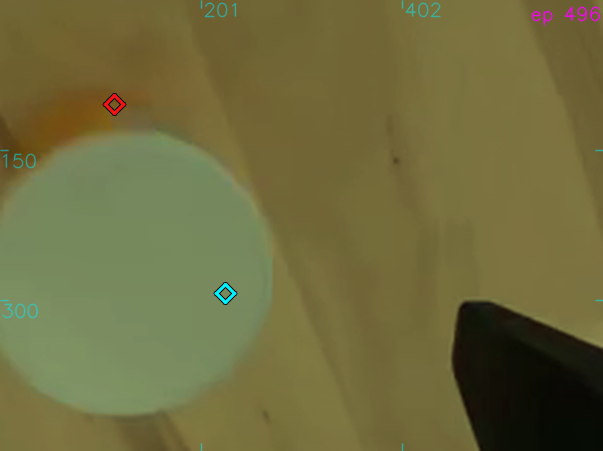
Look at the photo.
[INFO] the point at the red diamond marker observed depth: 17.9 centimetres
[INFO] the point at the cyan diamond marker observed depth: 13.2 centimetres
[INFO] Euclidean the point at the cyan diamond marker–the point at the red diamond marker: 6.7 centimetres
